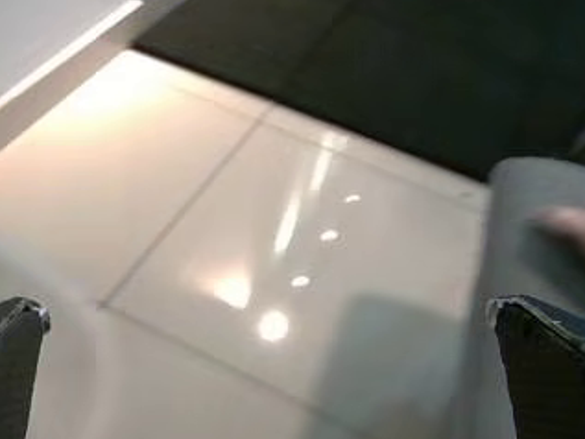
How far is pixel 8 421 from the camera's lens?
0.298 feet

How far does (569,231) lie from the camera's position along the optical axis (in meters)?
0.802

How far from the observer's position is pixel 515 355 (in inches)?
4.21

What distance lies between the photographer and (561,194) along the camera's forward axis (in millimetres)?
903

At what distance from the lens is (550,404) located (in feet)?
0.312

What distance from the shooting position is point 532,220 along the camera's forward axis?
854 millimetres

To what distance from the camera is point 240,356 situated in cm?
109.2

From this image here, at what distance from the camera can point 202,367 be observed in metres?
1.068

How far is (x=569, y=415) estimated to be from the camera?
0.090 m
